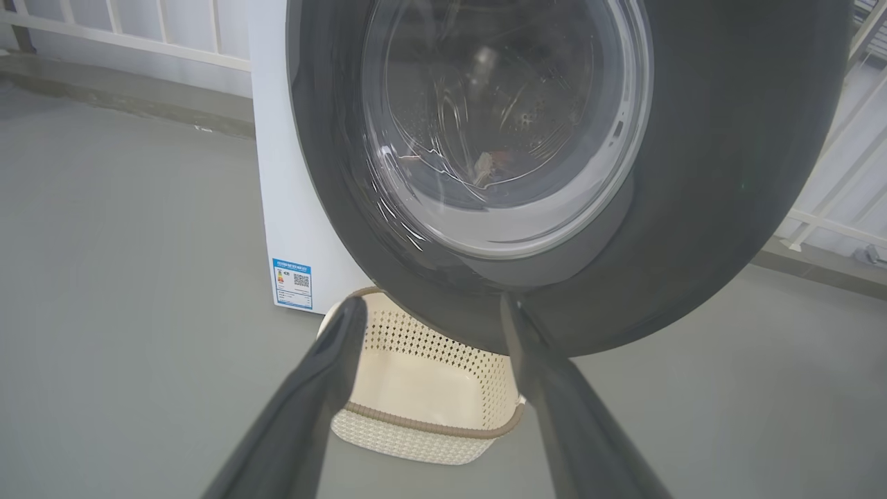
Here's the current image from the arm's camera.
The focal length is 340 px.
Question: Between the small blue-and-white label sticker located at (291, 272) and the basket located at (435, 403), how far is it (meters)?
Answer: about 0.314 meters

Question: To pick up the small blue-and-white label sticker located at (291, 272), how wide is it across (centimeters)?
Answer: about 6.2 centimeters

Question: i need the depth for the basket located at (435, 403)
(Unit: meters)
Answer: about 0.544 meters

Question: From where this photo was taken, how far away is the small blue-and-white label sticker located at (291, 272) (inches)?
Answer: about 21.8 inches

